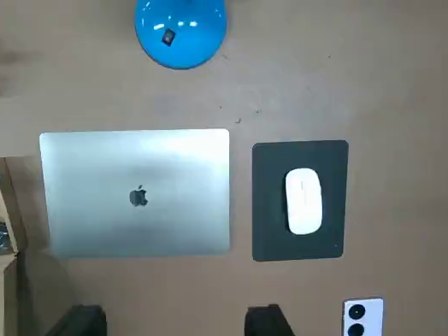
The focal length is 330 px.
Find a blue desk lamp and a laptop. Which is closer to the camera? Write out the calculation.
Blue desk lamp: pixel (180, 33), depth ≈ 49.9 cm
Laptop: pixel (129, 192), depth ≈ 55.3 cm
Compare the depths: 49.9 < 55.3
Closer to the camera: blue desk lamp
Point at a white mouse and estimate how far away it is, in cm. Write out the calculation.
Position in the image: (303, 196)
Edges: (301, 168), (306, 234)
Apparent span = √((306 - 301)² + (234 - 168)²) = 66 px
Real span ≈ 11.2 cm
Depth = focal length · real span / apparent span = 330 · 11.2 / 66 = 56.0 cm
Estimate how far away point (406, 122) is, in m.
0.55
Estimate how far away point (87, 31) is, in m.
0.50
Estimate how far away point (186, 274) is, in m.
0.59
